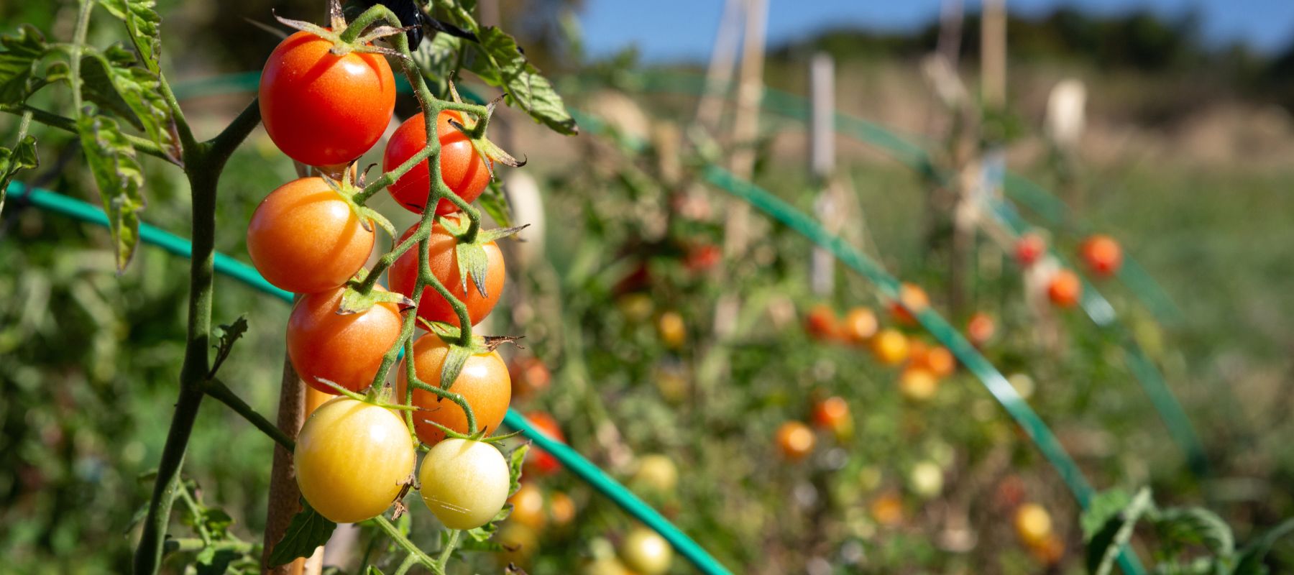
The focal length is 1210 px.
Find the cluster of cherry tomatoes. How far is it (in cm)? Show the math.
Location: (356, 343)
Edge pixels: (317, 29), (441, 522)
Size in pixels = sqrt((441 - 317)**2 + (522 - 29)**2) = 508 px
Physical size ~ 11.3 cm
Distance from the camera = focal length * physical size / size in pixels = 1210 * 11.3 / 508 = 26.9 cm
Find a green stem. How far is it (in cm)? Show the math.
Location: (247, 412)
Edge pixels: (207, 381), (294, 448)
Size in pixels = sqrt((294 - 207)**2 + (448 - 381)**2) = 110 px
Physical size ~ 2.6 cm
Distance from the camera = focal length * physical size / size in pixels = 1210 * 2.6 / 110 = 28.6 cm
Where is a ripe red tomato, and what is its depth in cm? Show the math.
Location: (325, 100)
Edge pixels: (260, 79), (389, 121)
Size in pixels = sqrt((389 - 260)**2 + (121 - 79)**2) = 136 px
Physical size ~ 3.0 cm
Distance from the camera = focal length * physical size / size in pixels = 1210 * 3.0 / 136 = 26.7 cm
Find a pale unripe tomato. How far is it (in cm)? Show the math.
Location: (352, 460)
Edge pixels: (323, 514), (381, 408)
Size in pixels = sqrt((381 - 323)**2 + (514 - 408)**2) = 121 px
Physical size ~ 2.6 cm
Distance from the camera = focal length * physical size / size in pixels = 1210 * 2.6 / 121 = 26.0 cm
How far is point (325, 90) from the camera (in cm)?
26.8
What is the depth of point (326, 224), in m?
0.26
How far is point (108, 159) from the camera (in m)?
0.23
